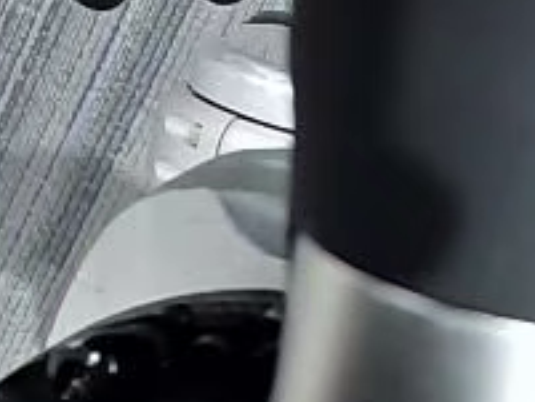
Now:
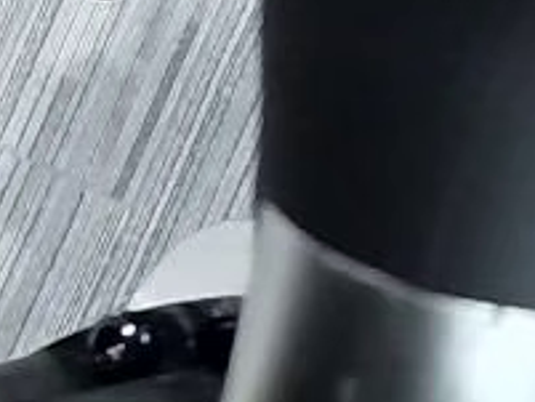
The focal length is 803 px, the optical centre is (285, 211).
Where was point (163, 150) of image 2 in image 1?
out of view
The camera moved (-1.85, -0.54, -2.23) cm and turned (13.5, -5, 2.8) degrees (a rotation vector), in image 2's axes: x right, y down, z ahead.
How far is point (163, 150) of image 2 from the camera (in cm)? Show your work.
Match in image 1: out of view, so can't triangulate
Estimated depth ≈ 65.3 cm
